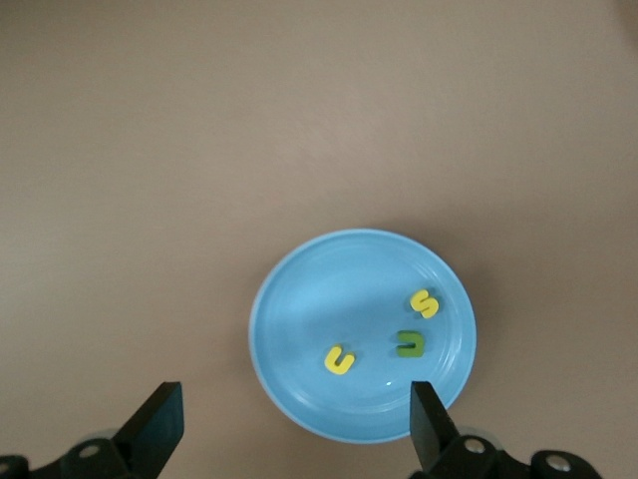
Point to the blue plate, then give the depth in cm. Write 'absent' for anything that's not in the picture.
(339,289), 35.3 centimeters

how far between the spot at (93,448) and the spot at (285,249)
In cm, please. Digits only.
25.9

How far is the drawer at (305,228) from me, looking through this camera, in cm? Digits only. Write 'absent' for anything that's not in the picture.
absent

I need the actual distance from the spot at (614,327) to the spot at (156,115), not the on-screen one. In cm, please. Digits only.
45.6

